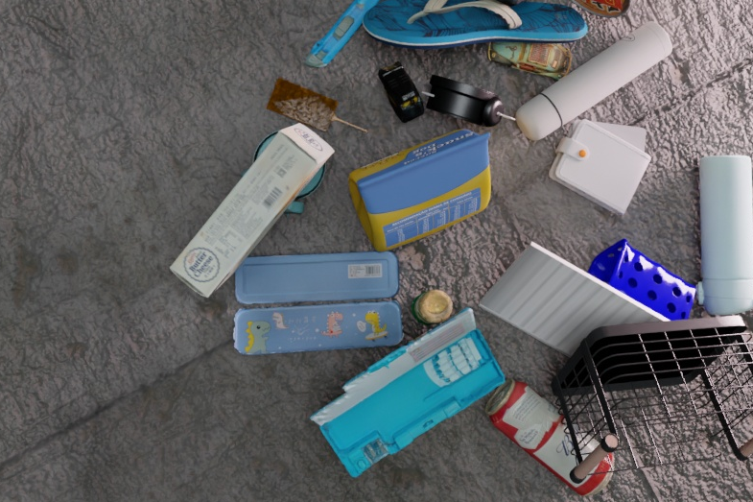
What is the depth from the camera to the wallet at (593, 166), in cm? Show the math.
Opposite edges: (560, 140), (641, 179)
Real size across the view ~ 11.8 cm
Apparent size = sqrt((641 - 560)**2 + (179 - 140)**2) = 90 px
Focal length ~ 880 px
Depth = focal length * real size / apparent size = 880 * 11.8 / 90 = 115.4 cm
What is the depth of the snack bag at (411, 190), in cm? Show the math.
Opposite edges: (356, 214), (489, 160)
Real size across the view ~ 16.9 cm
Apparent size = sqrt((489 - 356)**2 + (214 - 160)**2) = 144 px
Depth = focal length * real size / apparent size = 880 * 16.9 / 144 = 103.3 cm
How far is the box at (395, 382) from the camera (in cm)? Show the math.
Opposite edges: (329, 444), (488, 343)
Real size across the view ~ 22.8 cm
Apparent size = sqrt((488 - 329)**2 + (444 - 343)**2) = 188 px
Depth = focal length * real size / apparent size = 880 * 22.8 / 188 = 106.7 cm
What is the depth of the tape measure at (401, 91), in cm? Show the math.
Opposite edges: (388, 65), (415, 118)
Real size across the view ~ 7.5 cm
Apparent size = sqrt((415 - 388)**2 + (118 - 65)**2) = 59 px
Depth = focal length * real size / apparent size = 880 * 7.5 / 59 = 111.9 cm
